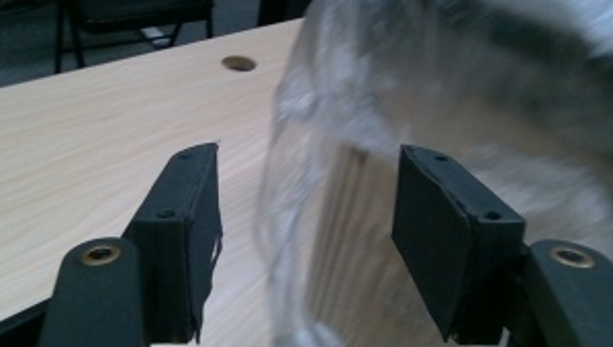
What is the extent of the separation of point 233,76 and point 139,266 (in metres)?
0.557

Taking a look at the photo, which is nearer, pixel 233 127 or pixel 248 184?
pixel 248 184

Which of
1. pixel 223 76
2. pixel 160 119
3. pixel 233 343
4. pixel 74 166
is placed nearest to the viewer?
pixel 233 343

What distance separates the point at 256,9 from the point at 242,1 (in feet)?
0.459

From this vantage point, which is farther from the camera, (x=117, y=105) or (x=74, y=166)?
(x=117, y=105)

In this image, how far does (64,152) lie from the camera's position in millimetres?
419

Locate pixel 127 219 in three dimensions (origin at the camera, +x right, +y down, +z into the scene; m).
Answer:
(-0.154, 0.040, 0.372)

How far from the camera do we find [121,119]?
1.564 feet

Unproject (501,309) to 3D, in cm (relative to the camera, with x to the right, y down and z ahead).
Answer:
(3.3, 2.3, 7.9)

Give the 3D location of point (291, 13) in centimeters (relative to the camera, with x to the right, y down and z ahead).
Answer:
(-6.4, -64.4, 176.0)

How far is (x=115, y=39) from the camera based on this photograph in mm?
1854

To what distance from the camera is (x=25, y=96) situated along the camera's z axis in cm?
47.5

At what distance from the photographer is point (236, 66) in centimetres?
62.4

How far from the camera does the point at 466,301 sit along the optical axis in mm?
80

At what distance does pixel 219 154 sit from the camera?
464mm

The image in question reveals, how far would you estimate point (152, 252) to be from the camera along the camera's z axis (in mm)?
73

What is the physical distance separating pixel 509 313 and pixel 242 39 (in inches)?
26.61

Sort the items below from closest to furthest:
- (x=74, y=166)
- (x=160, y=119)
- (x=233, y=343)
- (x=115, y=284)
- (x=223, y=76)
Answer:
(x=115, y=284) → (x=233, y=343) → (x=74, y=166) → (x=160, y=119) → (x=223, y=76)

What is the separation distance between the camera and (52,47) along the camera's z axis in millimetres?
1766

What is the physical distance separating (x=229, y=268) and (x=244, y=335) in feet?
0.192

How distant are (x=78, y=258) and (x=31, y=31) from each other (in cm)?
222.4

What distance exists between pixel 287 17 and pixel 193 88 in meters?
1.334

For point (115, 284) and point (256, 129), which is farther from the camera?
point (256, 129)
